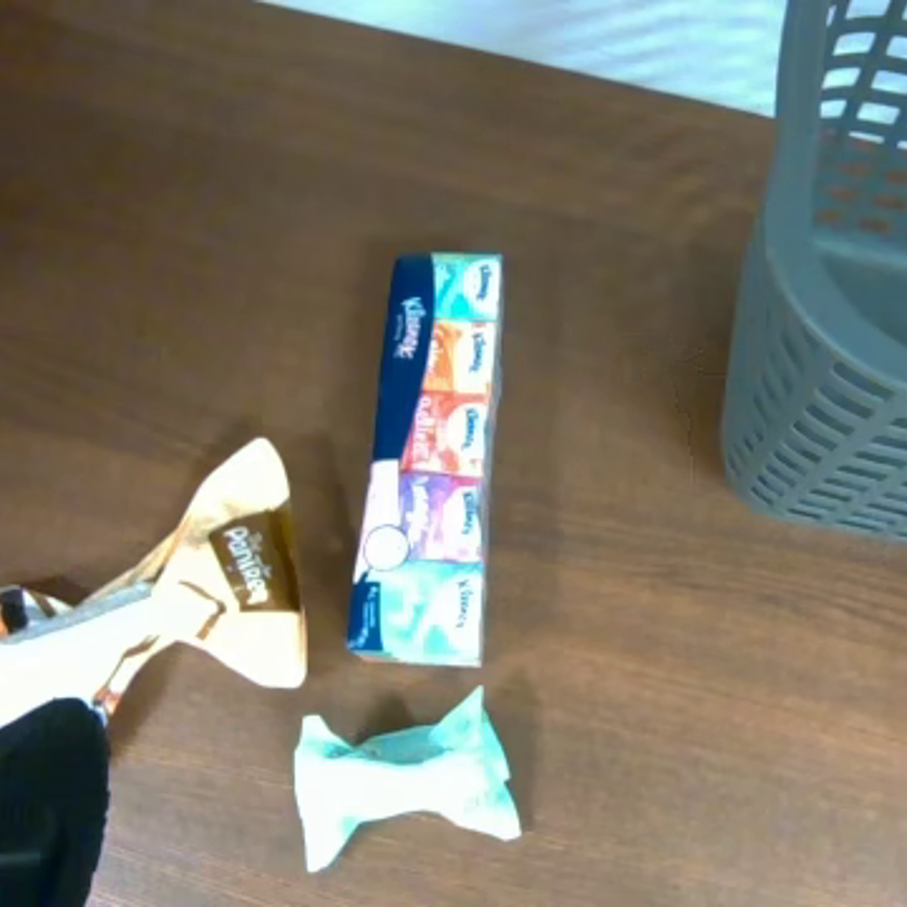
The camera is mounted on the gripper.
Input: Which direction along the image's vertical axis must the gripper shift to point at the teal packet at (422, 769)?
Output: down
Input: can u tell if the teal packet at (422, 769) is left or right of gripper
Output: left
